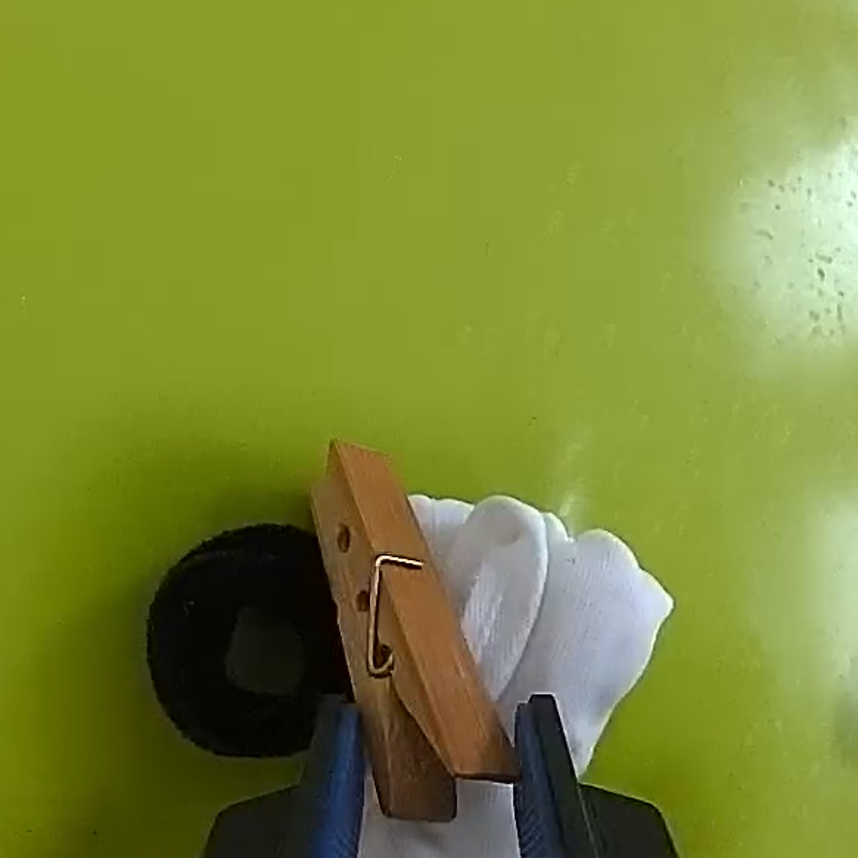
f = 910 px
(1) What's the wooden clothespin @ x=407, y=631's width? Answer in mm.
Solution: Approximately 17 millimetres.
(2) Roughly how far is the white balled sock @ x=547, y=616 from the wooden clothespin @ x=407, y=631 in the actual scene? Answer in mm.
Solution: About 23 millimetres.
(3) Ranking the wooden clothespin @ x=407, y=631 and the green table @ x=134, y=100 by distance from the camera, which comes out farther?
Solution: the green table
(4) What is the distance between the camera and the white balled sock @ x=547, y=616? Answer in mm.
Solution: I'd estimate 131 millimetres.
